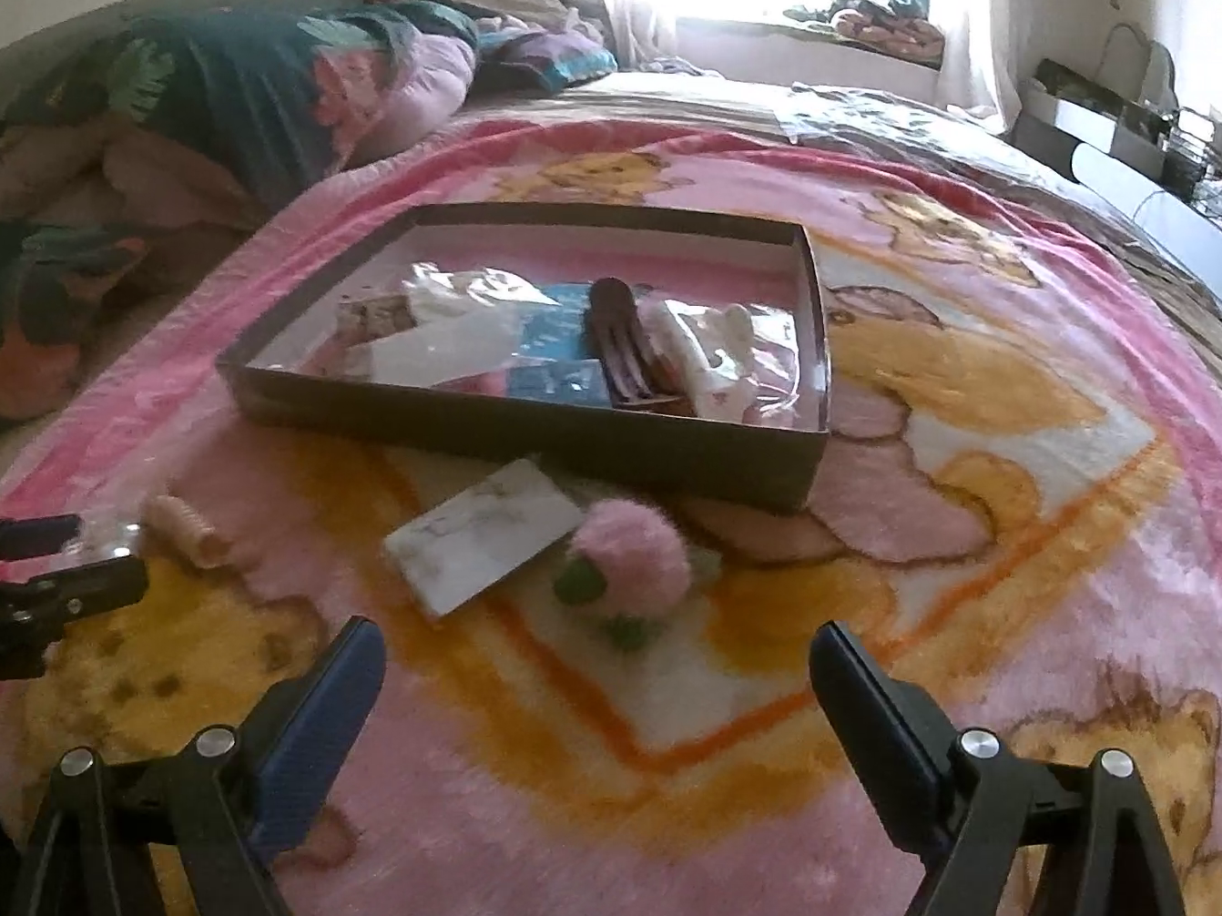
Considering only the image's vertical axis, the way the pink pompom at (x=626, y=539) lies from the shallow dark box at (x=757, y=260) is down.
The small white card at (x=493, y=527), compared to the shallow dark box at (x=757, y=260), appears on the left side in the image.
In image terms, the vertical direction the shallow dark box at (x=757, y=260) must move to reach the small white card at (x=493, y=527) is down.
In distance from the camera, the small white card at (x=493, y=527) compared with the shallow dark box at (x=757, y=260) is closer.
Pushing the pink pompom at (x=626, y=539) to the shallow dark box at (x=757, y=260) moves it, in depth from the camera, farther
